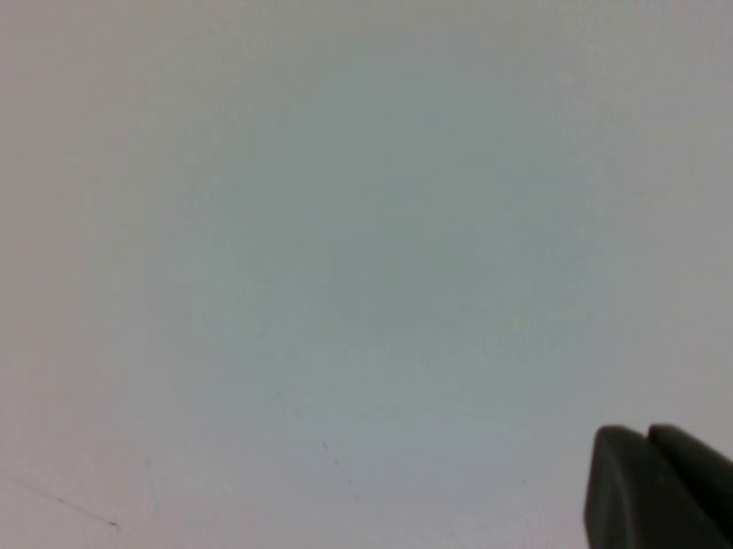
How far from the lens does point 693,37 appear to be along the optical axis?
385mm

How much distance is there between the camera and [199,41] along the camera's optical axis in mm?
383

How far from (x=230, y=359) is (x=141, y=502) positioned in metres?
0.112

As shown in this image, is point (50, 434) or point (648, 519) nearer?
point (648, 519)

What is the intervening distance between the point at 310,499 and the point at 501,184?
0.229m

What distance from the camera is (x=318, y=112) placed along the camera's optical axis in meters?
0.391

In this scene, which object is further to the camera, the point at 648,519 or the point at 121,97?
the point at 121,97

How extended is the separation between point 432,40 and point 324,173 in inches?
3.70

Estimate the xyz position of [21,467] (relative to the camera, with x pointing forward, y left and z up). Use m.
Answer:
(0.436, 0.210, -0.116)

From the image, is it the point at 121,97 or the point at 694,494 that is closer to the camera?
the point at 694,494

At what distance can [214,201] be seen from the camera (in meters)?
0.402

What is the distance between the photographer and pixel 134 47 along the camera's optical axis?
384mm

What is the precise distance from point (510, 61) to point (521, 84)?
0.046ft

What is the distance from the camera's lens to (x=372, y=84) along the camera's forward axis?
1.273 feet

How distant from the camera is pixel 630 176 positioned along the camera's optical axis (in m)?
0.400

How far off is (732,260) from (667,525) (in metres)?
0.382

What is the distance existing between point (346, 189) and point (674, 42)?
198 mm

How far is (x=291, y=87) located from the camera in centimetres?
38.8

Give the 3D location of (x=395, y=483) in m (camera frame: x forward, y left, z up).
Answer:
(0.440, -0.024, -0.128)

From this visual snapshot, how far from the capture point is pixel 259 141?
0.395 meters

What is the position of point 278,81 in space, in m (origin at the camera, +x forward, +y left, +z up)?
(0.388, 0.044, 0.112)
